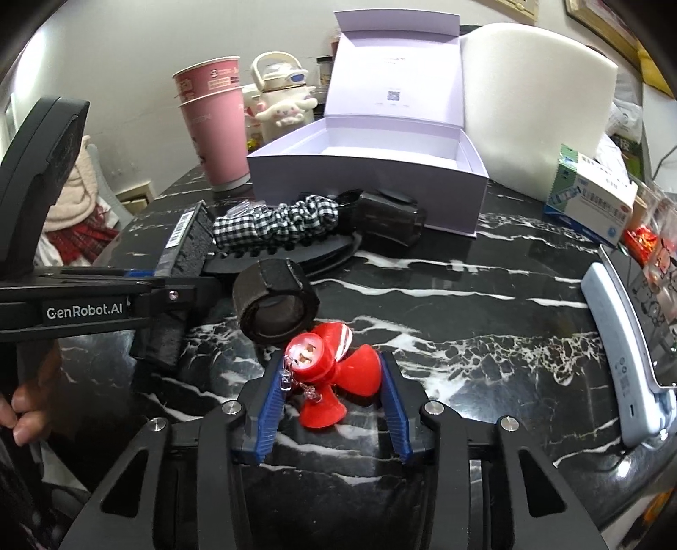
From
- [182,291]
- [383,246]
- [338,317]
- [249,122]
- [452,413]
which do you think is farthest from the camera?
[249,122]

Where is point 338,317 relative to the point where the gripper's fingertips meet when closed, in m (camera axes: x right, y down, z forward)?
(0.002, -0.019, 0.026)

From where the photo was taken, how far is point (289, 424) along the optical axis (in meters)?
0.111

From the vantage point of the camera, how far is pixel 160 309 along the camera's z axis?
0.365ft

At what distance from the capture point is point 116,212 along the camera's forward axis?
663 millimetres

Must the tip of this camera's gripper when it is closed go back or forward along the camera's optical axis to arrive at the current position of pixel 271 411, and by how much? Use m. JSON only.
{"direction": "back", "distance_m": 0.047}

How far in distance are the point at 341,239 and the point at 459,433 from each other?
5.84 inches

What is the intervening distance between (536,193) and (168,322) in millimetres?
423

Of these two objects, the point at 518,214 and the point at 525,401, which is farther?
the point at 518,214

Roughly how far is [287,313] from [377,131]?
351mm

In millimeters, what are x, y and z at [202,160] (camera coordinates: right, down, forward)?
(-167, -164, 274)

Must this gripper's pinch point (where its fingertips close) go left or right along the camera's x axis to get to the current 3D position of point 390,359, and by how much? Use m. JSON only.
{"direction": "right", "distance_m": 0.024}

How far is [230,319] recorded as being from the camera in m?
0.159

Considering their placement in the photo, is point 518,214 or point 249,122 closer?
point 518,214

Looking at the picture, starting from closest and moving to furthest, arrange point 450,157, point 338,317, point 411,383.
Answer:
1. point 411,383
2. point 338,317
3. point 450,157

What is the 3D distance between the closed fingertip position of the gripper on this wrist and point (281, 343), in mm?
34

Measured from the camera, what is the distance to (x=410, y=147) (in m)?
0.354

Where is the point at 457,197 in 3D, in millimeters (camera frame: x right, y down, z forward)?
(101, -74, 186)

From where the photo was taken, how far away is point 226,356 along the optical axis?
0.139 metres

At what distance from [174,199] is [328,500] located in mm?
402

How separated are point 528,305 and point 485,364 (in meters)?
0.067

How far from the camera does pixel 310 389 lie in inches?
4.34

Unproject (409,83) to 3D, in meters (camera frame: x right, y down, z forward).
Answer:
(0.122, -0.330, 0.309)

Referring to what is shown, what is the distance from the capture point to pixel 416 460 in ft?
0.208

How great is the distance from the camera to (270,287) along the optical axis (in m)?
0.119

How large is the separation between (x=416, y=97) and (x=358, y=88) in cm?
9.6

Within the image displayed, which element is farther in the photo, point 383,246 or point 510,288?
point 383,246
